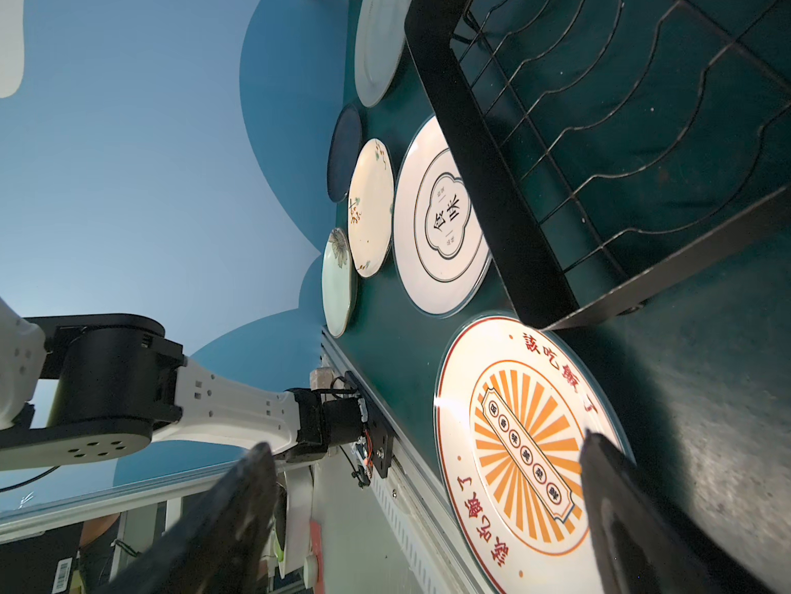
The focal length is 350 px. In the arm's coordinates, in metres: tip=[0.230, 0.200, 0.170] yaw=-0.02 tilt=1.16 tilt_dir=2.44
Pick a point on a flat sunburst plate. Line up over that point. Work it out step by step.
Flat sunburst plate: at (526, 437)
Going straight down, the gripper lands at: (698, 389)
Error right in the image ≈ -0.115 m
Error up in the image ≈ -0.052 m
Image right, in the arm's axes = (cos(yaw), sin(yaw)) = (cos(-0.02), sin(-0.02)) = (1.000, -0.020)
Image up, in the arm's axes = (-sin(yaw), cos(yaw)) = (0.020, 1.000)
Move = error right * image right + error up * image up = -0.115 * (1.000, -0.020) + (-0.052) * (0.020, 1.000) = (-0.116, -0.050) m
New position = tip + move = (0.230, 0.200) + (-0.116, -0.050) = (0.114, 0.150) m
Length of the move = sqrt((-0.116)^2 + (-0.050)^2) = 0.126 m
Lined up already (within 0.02 m)? 0.126 >= 0.02, so no
